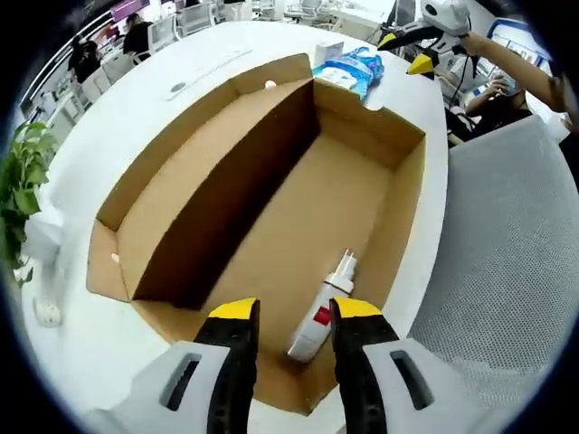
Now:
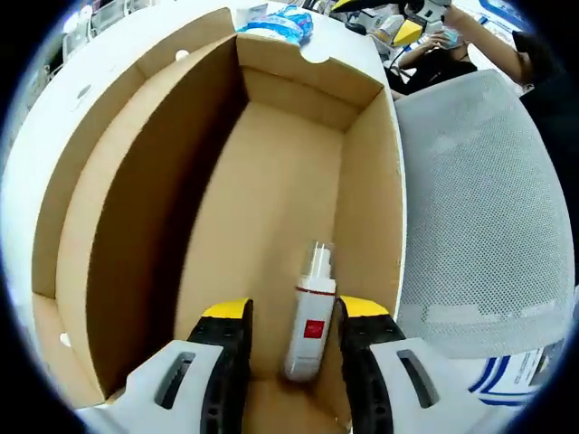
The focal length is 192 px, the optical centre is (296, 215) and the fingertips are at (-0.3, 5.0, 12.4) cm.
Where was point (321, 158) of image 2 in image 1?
[369, 190]
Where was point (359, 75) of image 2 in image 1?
[405, 124]
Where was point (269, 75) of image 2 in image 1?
[336, 115]
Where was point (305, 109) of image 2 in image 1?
[362, 146]
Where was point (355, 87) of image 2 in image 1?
[400, 133]
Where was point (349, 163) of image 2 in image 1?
[391, 197]
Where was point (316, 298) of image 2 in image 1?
[333, 292]
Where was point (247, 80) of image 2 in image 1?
[319, 115]
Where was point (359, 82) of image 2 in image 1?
[404, 130]
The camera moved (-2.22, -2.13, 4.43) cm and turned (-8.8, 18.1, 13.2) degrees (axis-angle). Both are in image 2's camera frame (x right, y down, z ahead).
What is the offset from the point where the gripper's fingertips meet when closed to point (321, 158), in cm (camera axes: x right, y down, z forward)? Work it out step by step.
In image 1: (369, 190)
Lens distortion: too large to triangulate
Depth ≈ 20.1 cm
Right of the camera ≈ 2.8 cm
Down from the camera ≈ -6.1 cm
Offset = (right, down, depth) − fingertips = (2.8, -6.1, 20.1) − (-0.3, 5.0, 12.4) = (3.1, -11.1, 7.7) cm
Between the fingers? no
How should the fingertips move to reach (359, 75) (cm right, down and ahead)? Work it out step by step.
In image 1: (405, 124)
Lens distortion: too large to triangulate
Depth ≈ 13.5 cm
Right of the camera ≈ 5.9 cm
Down from the camera ≈ -12.9 cm
Offset = (right, down, depth) − fingertips = (5.9, -12.9, 13.5) − (-0.3, 5.0, 12.4) = (6.2, -17.9, 1.1) cm
Between the fingers? no
